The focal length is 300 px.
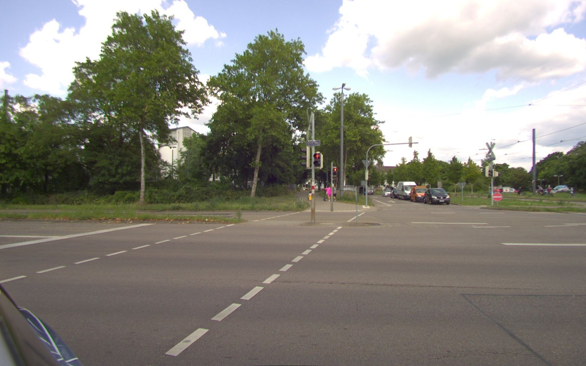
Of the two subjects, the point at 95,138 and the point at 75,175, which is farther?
the point at 75,175

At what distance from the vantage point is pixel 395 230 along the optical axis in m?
10.3

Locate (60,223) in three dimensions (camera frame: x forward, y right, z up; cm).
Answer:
(1269, -950, -168)

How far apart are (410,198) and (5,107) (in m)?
42.7

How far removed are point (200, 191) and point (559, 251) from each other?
2570 cm

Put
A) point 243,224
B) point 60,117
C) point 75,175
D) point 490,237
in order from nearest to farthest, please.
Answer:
point 490,237 → point 243,224 → point 60,117 → point 75,175

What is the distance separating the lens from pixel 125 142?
33772mm

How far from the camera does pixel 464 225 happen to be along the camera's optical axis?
11.5m

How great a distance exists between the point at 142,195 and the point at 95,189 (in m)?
9.71

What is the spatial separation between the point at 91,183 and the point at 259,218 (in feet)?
65.4

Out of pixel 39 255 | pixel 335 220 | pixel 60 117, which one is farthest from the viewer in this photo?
pixel 60 117

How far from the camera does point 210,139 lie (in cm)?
3200

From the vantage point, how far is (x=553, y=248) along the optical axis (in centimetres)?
712

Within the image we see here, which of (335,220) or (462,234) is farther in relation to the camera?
(335,220)

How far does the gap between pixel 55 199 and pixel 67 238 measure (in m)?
22.2

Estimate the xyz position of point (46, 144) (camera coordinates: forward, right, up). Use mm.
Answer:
(28191, -22386, 3405)

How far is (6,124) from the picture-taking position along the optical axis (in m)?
26.0

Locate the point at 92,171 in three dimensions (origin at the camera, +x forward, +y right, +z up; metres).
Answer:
(30.11, -19.36, 0.99)

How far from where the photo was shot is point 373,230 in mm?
10241

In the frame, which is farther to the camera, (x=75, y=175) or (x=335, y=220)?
(x=75, y=175)

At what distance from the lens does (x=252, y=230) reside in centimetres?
1043

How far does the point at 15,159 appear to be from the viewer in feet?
84.3

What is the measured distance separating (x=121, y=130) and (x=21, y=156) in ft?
26.8
